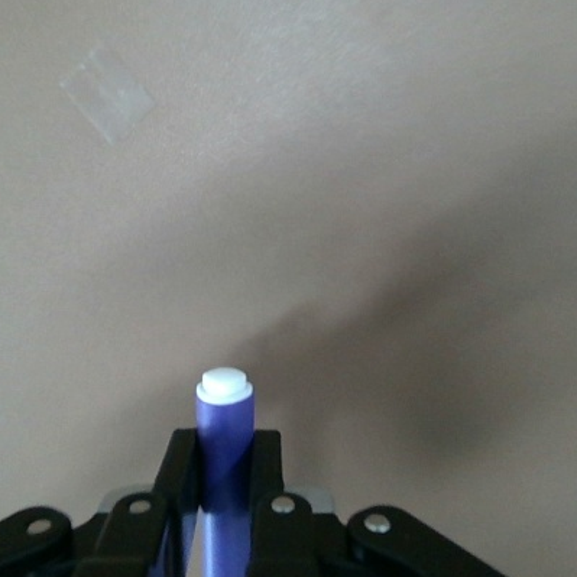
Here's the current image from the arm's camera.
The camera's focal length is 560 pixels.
The small pale tape square less wide than 0.5 inches? Return a boolean.

false

Give me the direct distance from the small pale tape square at (101, 87) to the purple pen at (223, 394). (Unit: inches)

The straight-line distance between the small pale tape square at (101, 87) and the purple pen at (223, 394) is 4.9 inches.

hey which is further back, the purple pen or the small pale tape square

Comparing how far the purple pen and the small pale tape square are from the camera, the farther is the small pale tape square.

